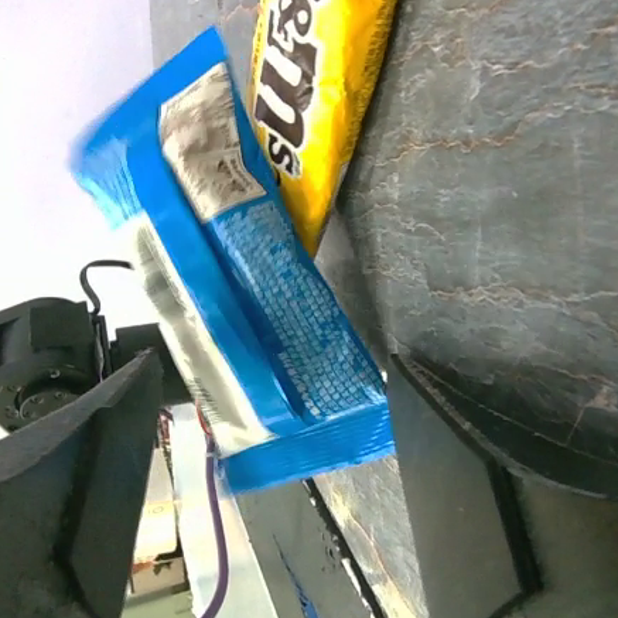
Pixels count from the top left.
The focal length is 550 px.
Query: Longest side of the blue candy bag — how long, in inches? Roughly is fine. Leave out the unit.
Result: 5
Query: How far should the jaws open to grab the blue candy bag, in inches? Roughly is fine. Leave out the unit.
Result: 2
